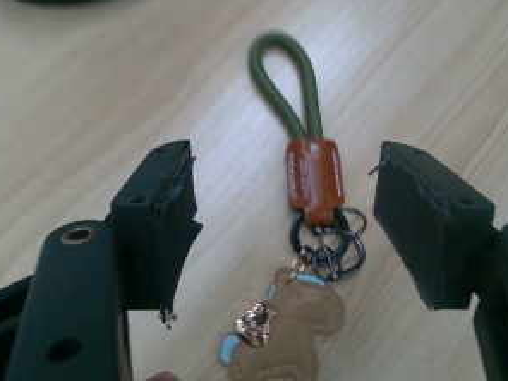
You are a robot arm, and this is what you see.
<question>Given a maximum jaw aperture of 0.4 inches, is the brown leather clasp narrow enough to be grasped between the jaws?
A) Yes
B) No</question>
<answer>B)</answer>
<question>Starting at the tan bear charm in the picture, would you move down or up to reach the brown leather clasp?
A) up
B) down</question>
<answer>A)</answer>
